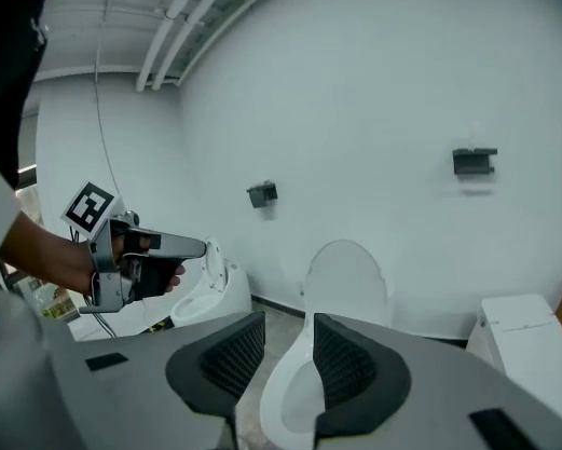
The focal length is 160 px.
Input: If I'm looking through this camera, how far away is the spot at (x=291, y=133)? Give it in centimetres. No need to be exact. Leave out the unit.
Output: 88
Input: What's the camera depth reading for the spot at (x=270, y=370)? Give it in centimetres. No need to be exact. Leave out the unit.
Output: 85
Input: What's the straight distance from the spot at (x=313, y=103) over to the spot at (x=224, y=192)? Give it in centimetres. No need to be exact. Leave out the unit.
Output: 99
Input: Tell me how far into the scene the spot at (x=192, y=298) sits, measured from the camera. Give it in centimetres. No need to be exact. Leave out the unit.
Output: 121
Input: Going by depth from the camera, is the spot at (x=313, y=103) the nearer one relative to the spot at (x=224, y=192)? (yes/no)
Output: Yes
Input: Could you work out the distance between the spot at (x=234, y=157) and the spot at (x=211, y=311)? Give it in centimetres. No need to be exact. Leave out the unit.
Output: 114
